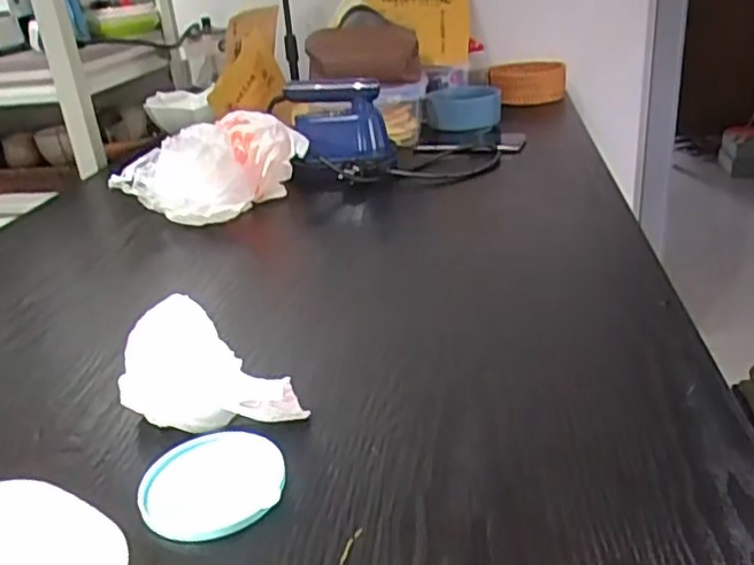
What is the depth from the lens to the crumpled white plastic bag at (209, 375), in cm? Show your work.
Opposite edges: (159, 302), (305, 419)
Real size across the line of sight ≈ 12.5 cm
Size in pixels = sqrt((305 - 159)^2 + (419 - 302)^2) = 187 px
Focal length ≈ 690 px
Depth = focal length * real size / size in pixels = 690 * 12.5 / 187 = 46.1 cm
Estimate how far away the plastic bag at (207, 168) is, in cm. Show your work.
Opposite edges: (140, 203), (301, 134)
Real size across the line of sight ≈ 21.3 cm
Size in pixels = sqrt((301 - 140)^2 + (203 - 134)^2) = 175 px
Depth = focal length * real size / size in pixels = 690 * 21.3 / 175 = 84.0 cm
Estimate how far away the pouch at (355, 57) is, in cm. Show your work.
Opposite edges: (305, 53), (418, 53)
Real size across the line of sight ≈ 18.7 cm
Size in pixels = 418 - 305 = 113 px
Depth = focal length * real size / size in pixels = 690 * 18.7 / 113 = 114.2 cm
